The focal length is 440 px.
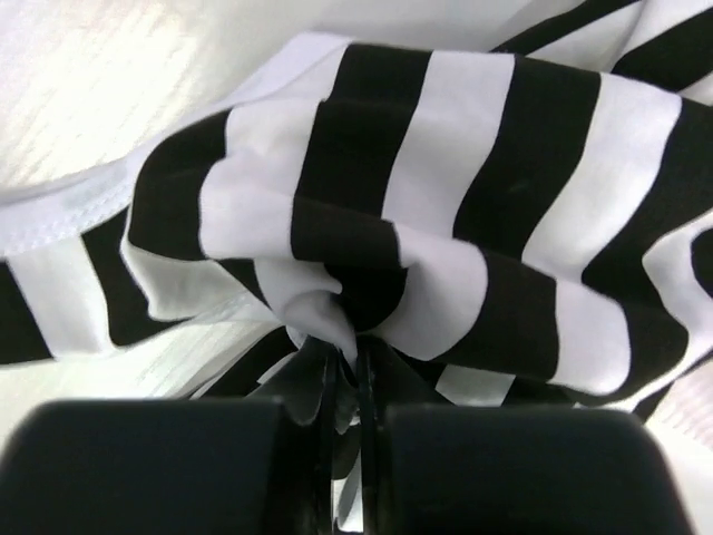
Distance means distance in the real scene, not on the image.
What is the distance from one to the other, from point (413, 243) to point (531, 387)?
64 mm

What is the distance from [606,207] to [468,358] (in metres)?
0.067

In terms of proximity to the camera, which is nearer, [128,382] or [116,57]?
[116,57]

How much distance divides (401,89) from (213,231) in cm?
6.9

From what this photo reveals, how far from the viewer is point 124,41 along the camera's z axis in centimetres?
11.3

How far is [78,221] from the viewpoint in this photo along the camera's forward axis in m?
0.133

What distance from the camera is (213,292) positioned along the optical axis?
14.4 cm

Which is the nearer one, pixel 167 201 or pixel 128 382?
pixel 167 201

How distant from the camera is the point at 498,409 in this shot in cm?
3.4

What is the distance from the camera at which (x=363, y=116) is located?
0.129 metres

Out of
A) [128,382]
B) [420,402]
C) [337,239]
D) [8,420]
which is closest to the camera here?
[8,420]

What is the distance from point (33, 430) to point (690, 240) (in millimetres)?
171

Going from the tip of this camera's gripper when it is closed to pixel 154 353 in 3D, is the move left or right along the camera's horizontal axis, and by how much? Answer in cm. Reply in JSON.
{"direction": "left", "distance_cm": 7.0}

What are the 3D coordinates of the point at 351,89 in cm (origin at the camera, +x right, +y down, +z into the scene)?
(-0.2, -5.4, 12.9)

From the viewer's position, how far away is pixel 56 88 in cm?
11.4

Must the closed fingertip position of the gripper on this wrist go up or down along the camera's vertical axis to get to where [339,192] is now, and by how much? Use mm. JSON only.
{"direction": "up", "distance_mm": 43}

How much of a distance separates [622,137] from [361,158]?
0.080 m

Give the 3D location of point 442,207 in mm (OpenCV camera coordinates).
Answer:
(27, -20, 138)

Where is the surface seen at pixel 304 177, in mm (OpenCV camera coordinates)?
(-16, -28, 130)

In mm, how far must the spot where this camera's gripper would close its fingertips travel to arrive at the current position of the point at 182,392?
70

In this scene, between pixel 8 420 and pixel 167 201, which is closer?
pixel 8 420

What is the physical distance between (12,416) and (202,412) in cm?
1.4

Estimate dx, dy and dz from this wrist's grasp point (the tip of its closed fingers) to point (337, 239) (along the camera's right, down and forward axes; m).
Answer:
(-0.004, -0.028, -0.036)

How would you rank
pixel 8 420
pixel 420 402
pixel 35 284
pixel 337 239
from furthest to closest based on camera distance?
pixel 35 284 → pixel 337 239 → pixel 420 402 → pixel 8 420

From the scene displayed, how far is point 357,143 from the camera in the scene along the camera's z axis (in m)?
0.131

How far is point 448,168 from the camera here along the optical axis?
0.443ft

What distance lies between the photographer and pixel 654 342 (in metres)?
0.137
